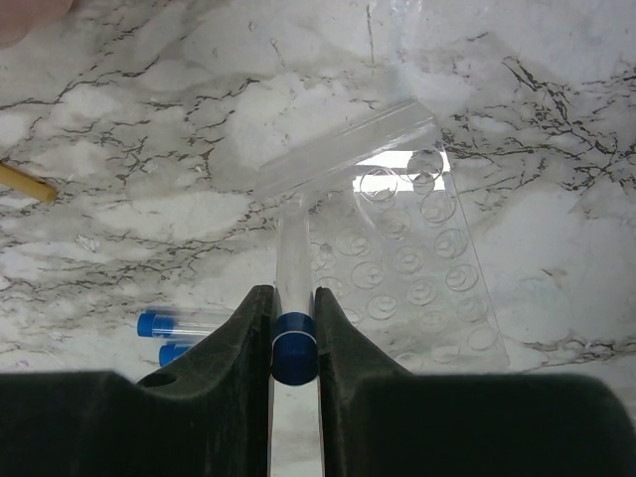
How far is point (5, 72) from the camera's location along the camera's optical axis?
0.178 meters

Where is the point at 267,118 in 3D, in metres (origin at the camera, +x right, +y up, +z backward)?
(-0.022, 0.053, -0.190)

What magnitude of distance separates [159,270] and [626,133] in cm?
23.5

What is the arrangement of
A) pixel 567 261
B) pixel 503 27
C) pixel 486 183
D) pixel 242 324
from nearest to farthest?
pixel 242 324 < pixel 503 27 < pixel 486 183 < pixel 567 261

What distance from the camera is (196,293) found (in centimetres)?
23.2

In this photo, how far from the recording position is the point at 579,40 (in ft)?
0.586

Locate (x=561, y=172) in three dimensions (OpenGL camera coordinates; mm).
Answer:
(115, 31, -205)

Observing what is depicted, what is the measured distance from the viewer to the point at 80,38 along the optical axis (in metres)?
0.173

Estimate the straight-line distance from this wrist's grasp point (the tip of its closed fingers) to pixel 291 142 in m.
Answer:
0.078

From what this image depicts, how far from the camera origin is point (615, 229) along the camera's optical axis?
0.219 metres

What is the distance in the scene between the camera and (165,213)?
8.25 inches

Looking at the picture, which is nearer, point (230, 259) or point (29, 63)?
point (29, 63)

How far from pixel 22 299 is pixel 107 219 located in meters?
0.075

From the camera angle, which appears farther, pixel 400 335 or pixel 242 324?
pixel 400 335

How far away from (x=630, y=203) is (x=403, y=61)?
13.5cm

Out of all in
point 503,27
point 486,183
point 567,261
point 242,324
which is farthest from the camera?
point 567,261

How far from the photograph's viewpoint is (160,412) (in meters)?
0.043

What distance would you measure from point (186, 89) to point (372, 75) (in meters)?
0.080

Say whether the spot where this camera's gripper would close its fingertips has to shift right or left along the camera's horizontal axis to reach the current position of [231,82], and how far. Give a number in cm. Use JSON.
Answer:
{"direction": "left", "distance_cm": 3.0}

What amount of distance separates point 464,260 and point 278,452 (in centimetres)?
18.4

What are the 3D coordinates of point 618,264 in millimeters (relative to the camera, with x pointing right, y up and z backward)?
(159, -14, -229)

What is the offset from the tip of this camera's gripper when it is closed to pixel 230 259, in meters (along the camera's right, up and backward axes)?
(-0.038, 0.009, -0.074)

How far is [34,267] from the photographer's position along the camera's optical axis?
22.2 centimetres

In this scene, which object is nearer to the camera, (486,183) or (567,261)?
(486,183)

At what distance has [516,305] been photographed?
9.45 inches

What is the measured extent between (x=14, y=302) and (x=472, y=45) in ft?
0.864

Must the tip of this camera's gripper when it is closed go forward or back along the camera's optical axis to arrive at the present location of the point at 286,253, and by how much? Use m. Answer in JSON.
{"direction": "forward", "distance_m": 0.059}
